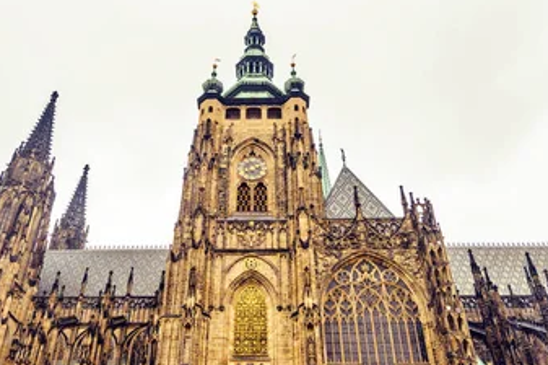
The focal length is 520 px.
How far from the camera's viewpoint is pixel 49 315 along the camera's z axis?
122ft

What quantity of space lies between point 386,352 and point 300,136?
14927mm

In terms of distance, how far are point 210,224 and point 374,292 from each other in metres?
10.4

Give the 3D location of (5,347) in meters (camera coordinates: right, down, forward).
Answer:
(-18.77, 11.54, 35.69)

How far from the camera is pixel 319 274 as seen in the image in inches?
1175

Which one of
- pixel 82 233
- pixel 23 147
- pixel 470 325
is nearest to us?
pixel 470 325

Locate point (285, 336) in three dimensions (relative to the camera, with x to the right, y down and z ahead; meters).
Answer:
(0.58, 8.32, 28.35)

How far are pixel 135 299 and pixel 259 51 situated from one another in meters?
23.4

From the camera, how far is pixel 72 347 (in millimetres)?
37053

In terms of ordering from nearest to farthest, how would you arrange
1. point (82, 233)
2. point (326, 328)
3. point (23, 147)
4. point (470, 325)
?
point (326, 328) → point (470, 325) → point (23, 147) → point (82, 233)

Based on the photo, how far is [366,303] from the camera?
29.5m

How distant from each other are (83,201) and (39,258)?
22.9m

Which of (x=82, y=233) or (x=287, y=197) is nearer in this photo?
(x=287, y=197)

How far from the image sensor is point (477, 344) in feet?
114

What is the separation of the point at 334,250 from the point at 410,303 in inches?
202

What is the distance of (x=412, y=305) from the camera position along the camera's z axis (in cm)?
2934

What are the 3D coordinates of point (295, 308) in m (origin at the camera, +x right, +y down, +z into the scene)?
(1.12, 6.90, 28.66)

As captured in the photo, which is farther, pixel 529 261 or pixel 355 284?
pixel 529 261

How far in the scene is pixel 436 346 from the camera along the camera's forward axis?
28.0m

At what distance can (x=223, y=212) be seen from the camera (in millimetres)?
33106

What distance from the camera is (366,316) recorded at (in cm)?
2918

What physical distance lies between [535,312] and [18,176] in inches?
1726

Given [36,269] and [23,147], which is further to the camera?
[23,147]
